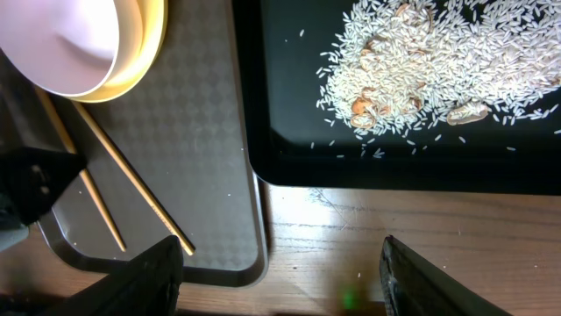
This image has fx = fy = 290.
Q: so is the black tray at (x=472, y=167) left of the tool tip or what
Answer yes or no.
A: No
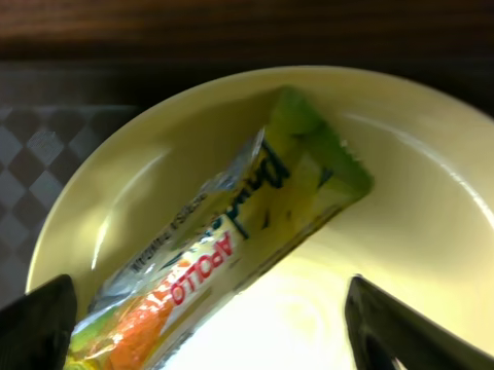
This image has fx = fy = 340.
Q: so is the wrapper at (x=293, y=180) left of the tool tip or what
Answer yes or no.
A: No
